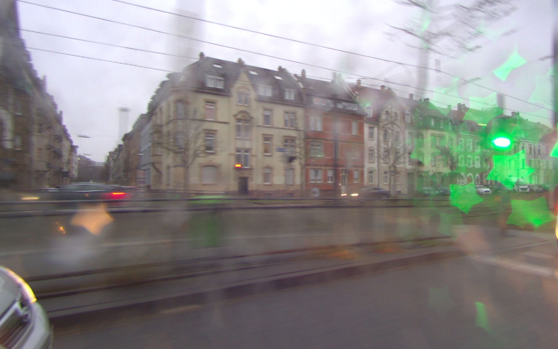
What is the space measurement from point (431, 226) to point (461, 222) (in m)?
4.90

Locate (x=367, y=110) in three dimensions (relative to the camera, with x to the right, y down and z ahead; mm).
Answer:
(14188, -9773, 51791)

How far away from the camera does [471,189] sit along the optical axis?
46020 millimetres

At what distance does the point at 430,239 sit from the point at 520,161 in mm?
86447

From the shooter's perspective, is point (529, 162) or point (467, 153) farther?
point (529, 162)

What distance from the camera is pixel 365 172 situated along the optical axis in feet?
164

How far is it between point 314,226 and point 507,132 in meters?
6.85

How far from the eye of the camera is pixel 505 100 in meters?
8.85

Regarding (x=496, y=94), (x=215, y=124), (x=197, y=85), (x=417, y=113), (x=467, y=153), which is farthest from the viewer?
(x=467, y=153)

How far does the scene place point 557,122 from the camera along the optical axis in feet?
35.6

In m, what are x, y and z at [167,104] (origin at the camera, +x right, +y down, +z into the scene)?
(-13.42, -8.15, 39.54)

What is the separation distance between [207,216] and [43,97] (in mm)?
62529

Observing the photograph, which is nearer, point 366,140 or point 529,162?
point 366,140

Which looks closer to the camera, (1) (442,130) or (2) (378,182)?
(2) (378,182)

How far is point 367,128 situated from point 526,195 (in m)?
24.7

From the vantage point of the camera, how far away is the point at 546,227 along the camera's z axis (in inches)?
252

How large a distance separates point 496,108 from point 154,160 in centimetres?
3822

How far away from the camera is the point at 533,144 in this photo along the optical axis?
254 feet

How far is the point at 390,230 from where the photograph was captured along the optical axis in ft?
21.0

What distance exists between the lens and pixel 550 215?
6369mm

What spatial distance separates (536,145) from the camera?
78599 mm

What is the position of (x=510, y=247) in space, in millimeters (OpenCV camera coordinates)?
(4857, 1473, 6719)

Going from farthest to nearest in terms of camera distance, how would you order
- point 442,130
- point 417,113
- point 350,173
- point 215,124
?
1. point 442,130
2. point 350,173
3. point 215,124
4. point 417,113
